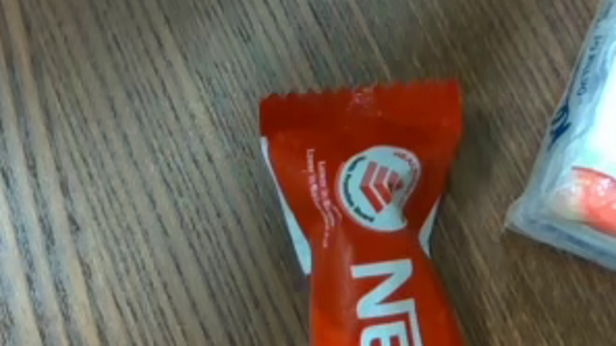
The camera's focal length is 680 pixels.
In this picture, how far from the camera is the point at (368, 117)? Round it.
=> 12cm
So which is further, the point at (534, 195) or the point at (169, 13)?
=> the point at (169, 13)
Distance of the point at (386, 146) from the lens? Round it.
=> 11cm
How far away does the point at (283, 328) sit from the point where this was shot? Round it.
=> 12cm
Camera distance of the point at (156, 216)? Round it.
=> 13cm
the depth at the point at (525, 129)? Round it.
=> 13cm
